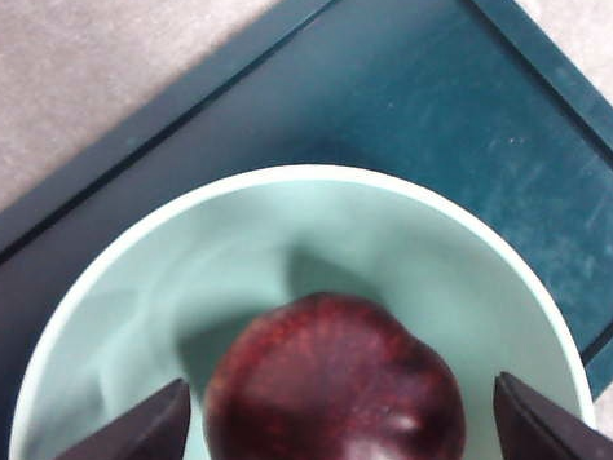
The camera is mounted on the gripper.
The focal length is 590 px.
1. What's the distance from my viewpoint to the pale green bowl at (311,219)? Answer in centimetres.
15.3
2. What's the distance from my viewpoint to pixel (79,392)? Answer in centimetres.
13.3
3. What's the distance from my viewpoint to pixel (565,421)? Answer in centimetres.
9.5
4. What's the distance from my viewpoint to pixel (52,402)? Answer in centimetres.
12.4
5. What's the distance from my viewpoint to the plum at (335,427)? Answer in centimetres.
11.7
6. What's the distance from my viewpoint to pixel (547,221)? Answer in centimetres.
19.1
